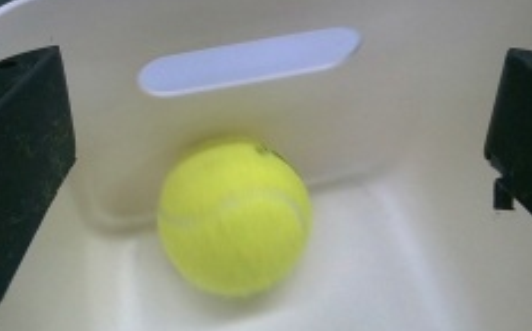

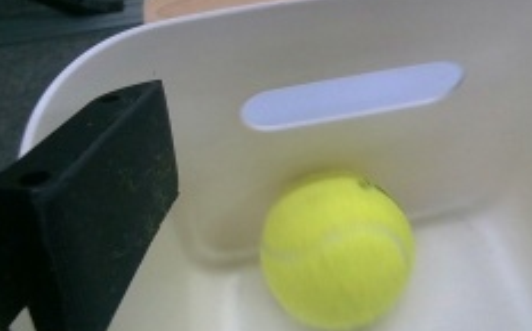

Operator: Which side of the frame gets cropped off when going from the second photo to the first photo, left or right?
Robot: left
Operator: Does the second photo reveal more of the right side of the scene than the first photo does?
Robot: no
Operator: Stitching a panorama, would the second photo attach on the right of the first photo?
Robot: no
